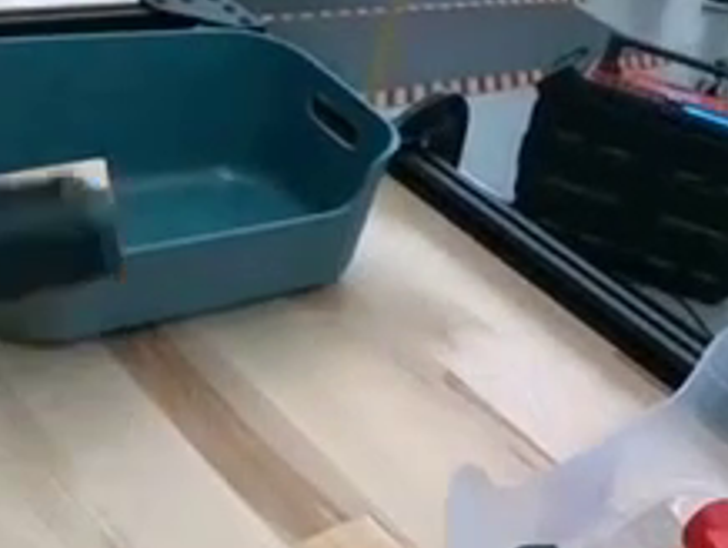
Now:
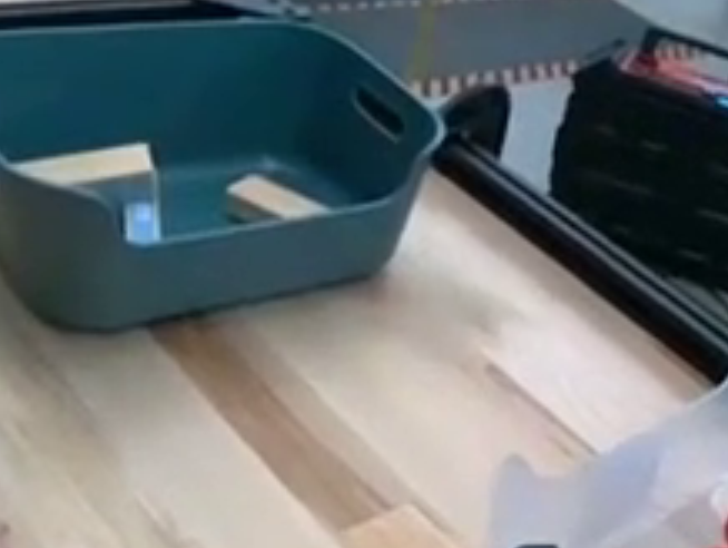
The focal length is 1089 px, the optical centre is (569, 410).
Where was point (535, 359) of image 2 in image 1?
[494, 368]
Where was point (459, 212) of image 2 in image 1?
[417, 221]
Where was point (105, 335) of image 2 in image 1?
[57, 348]
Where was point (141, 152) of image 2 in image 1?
[98, 165]
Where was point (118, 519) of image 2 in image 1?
[69, 534]
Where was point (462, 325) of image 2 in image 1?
[420, 335]
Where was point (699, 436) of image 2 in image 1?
[657, 443]
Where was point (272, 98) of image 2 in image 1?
[227, 108]
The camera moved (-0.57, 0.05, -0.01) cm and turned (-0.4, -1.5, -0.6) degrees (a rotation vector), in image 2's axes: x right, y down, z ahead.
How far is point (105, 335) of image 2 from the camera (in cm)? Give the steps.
In image 1: (57, 348)
Lens distortion: small
Without the rotation = (57, 348) rotated by (0.4, 1.5, 0.6) degrees = (92, 336)
Parallax in x = 92 - 105 = -13 px
Pixels from centre = 92 - 569 = -477 px
Depth = (focal length × move right - pixels from centre × move ahead) / parallax = (1089 × (-0.57) - (-477) × (-0.01)) / (-13) = (-620.73 - 4.77) / (-13) = -625.5 / (-13) = 48.1 cm
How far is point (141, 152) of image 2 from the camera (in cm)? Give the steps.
In image 1: (98, 165)
Lens distortion: small
Without the rotation = (98, 165) rotated by (0.4, 1.5, 0.6) degrees = (133, 155)
Parallax in x = 133 - 141 = -8 px, too small to triangulate
Depth ≈ 50.9 cm
